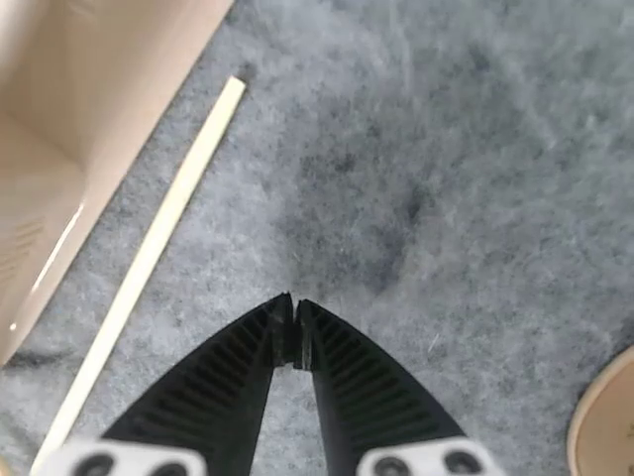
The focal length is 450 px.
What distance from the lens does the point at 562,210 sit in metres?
0.121

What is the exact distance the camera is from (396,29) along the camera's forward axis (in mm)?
107

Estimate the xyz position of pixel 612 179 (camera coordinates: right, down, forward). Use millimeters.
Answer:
(77, -14, 117)

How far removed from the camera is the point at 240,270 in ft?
0.424

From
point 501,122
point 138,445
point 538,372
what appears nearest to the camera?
point 138,445

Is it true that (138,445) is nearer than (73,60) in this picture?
Yes

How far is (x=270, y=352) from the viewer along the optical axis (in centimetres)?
11.4

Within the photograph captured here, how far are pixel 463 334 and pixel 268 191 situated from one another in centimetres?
7.1

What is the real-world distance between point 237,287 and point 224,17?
0.234 ft

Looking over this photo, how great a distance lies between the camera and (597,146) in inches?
4.51

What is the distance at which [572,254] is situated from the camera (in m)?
0.124

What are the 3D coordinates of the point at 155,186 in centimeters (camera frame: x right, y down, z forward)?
(-4.3, -1.3, 12.2)

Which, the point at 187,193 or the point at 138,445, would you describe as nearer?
the point at 138,445

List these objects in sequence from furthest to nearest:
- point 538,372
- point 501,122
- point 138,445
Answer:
point 538,372, point 501,122, point 138,445

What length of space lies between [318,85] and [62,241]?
8.7cm

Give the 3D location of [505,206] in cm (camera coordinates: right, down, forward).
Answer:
(5.2, -0.7, 12.1)

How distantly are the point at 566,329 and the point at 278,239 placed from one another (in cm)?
8.7

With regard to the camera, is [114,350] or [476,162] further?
[114,350]

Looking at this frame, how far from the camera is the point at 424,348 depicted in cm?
13.7

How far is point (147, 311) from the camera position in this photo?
0.136 meters

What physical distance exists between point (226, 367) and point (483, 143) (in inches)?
3.30

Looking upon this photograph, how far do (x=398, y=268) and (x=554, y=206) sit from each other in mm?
44

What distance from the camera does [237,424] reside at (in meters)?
0.085
